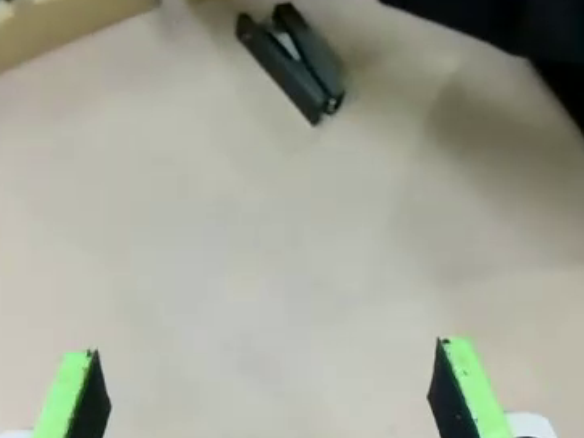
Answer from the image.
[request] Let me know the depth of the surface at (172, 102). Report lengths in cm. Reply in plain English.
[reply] The camera is separated from the surface at (172, 102) by 50.4 cm.
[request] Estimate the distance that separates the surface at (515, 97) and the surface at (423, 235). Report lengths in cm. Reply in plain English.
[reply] Measured in 3D, the distance from the surface at (515, 97) to the surface at (423, 235) is 18.0 cm.
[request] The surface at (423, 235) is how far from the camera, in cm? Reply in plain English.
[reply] The estimated depth of the surface at (423, 235) from the camera is 47.5 cm.
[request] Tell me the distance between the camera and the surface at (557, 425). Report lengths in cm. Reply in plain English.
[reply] From the lens, the surface at (557, 425) is about 42.3 cm away.
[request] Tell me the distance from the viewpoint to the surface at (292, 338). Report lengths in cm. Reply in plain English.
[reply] In this image, the depth of the surface at (292, 338) is roughly 43.7 cm.
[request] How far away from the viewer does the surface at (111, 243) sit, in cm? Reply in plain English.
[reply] The photo places the surface at (111, 243) at a depth of 45.2 cm.
